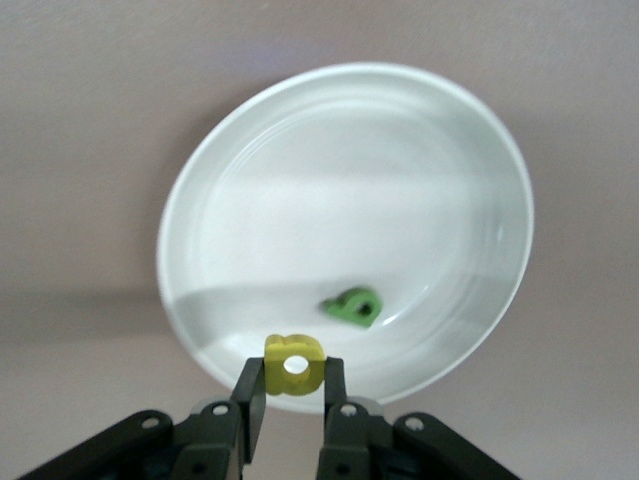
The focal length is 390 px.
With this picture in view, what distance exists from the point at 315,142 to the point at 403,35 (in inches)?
2.64

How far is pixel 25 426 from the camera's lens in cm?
24.0

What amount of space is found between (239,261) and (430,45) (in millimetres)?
148

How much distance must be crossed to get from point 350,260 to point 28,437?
23.3cm

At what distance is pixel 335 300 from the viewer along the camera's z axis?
0.233m

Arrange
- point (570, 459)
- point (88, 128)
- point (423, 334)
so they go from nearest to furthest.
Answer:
point (88, 128), point (423, 334), point (570, 459)

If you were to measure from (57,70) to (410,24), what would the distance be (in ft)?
0.534

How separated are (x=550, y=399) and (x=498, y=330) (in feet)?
0.312

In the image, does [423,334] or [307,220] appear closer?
[307,220]

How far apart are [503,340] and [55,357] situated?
29.0 centimetres

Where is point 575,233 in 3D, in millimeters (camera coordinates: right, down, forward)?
(164, -5, 248)

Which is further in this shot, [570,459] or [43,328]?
[570,459]

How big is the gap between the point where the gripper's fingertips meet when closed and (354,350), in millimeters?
90

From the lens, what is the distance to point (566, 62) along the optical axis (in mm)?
204

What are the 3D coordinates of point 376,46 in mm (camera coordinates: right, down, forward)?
(27, -94, 186)

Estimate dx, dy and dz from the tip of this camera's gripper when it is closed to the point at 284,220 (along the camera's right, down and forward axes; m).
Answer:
(-0.009, -0.071, 0.043)

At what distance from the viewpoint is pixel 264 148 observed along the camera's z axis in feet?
0.608

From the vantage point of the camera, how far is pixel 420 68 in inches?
7.60

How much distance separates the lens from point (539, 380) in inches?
11.66

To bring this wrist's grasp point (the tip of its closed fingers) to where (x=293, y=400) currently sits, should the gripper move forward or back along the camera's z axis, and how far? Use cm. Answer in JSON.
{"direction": "forward", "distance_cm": 7.3}

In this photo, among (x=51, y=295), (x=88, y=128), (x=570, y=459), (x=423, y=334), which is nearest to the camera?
(x=88, y=128)

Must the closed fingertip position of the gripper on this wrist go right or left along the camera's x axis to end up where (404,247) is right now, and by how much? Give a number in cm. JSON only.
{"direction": "right", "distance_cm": 5.9}

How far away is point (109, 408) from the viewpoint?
0.245 m

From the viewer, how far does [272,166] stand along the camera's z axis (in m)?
0.192

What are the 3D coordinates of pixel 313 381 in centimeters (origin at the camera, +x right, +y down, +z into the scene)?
(-0.4, 5.5, 15.2)

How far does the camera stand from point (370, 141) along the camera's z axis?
0.640ft
